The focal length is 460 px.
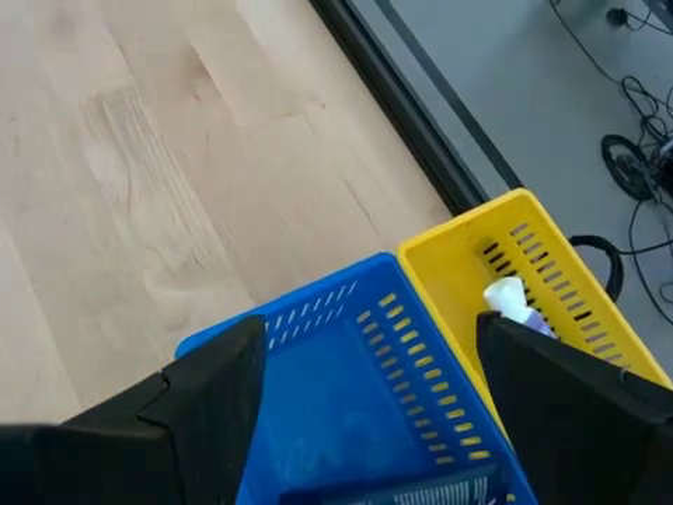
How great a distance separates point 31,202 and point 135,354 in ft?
0.318

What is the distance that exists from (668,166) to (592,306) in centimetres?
209.2

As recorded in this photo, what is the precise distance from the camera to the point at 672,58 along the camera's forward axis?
242.0 centimetres

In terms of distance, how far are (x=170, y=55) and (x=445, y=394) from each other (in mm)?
269

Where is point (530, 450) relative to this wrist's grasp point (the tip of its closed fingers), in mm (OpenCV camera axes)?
(28, 18, -25)

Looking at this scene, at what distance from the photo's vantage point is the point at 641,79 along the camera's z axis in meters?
2.232

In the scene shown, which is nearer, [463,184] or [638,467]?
[638,467]

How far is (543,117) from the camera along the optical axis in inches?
72.55

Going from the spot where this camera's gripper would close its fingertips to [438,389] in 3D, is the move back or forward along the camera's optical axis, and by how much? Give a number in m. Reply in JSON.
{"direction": "forward", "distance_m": 0.111}

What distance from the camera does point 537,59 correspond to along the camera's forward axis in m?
2.013

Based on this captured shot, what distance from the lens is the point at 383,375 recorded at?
0.814 ft

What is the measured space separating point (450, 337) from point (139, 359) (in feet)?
0.488

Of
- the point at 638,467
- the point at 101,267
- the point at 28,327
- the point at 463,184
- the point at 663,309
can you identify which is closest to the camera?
the point at 638,467

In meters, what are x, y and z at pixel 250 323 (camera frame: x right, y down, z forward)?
(-0.019, 0.015, 0.098)

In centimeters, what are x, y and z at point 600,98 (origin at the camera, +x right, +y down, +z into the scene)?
(118.3, -68.7, 203.7)

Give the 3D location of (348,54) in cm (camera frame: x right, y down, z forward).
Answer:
(0.9, -15.4, 35.1)

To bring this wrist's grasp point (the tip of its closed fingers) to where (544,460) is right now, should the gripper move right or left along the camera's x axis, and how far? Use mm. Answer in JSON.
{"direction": "right", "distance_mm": 28}

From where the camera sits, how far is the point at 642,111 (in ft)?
6.951

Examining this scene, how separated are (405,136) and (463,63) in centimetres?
169.5

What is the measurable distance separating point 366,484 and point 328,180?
180 millimetres

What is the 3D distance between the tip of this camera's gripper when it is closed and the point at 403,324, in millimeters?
121

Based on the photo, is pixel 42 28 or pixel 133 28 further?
pixel 133 28

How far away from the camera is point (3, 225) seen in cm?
22.0

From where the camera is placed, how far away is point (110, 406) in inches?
2.44

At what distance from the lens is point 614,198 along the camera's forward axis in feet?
5.787

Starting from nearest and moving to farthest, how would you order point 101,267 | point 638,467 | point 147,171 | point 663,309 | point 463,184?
point 638,467 < point 101,267 < point 147,171 < point 463,184 < point 663,309

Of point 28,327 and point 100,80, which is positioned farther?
point 100,80
